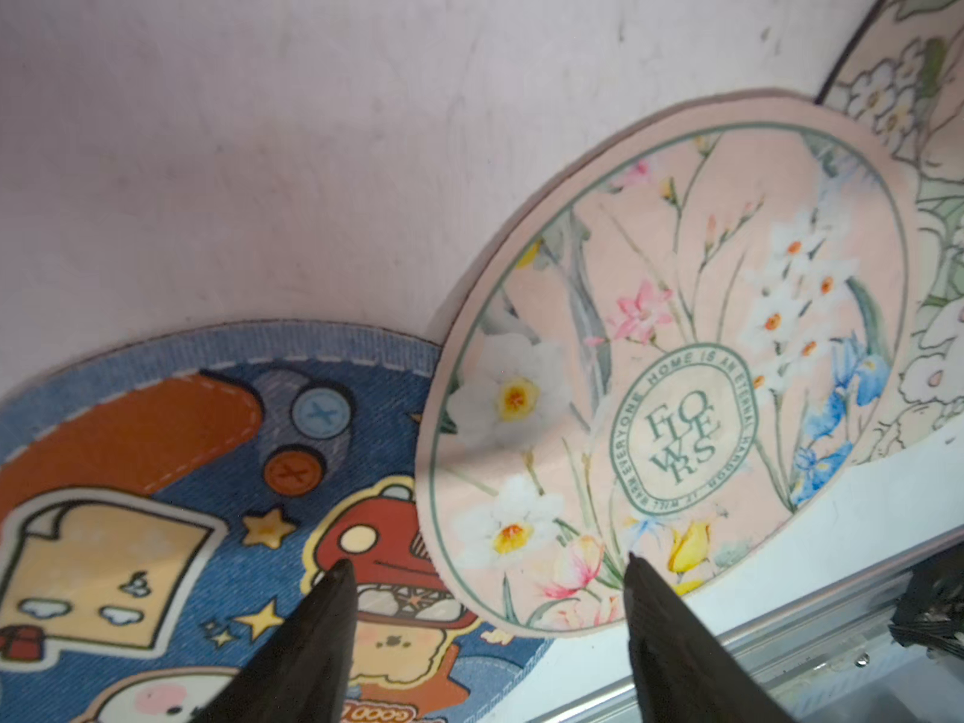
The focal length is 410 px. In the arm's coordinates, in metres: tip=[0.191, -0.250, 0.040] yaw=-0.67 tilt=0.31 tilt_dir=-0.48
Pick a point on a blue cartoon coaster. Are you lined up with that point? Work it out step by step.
Blue cartoon coaster: at (129, 523)
Where the gripper would land: (456, 503)
Offset right in the picture ≈ -0.077 m
Offset up in the picture ≈ 0.015 m (measured in the arm's xy plane; from this camera angle, the point appears below the landing spot)
Picture right, in the arm's axes = (cos(yaw), sin(yaw)) = (cos(-0.67), sin(-0.67)) = (0.784, -0.621)
Picture up, in the arm's axes = (-sin(yaw), cos(yaw)) = (0.621, 0.784)
Move = offset right × picture right + offset up × picture up = -0.077 × (0.784, -0.621) + 0.015 × (0.621, 0.784) = (-0.051, 0.060) m
Goal = tip + move = (0.191, -0.250) + (-0.051, 0.060) = (0.140, -0.190) m
Length of the move = √((-0.051)² + 0.060²) = 0.079 m
Lined up (within 0.02 m)? 0.079 ≥ 0.02, so no
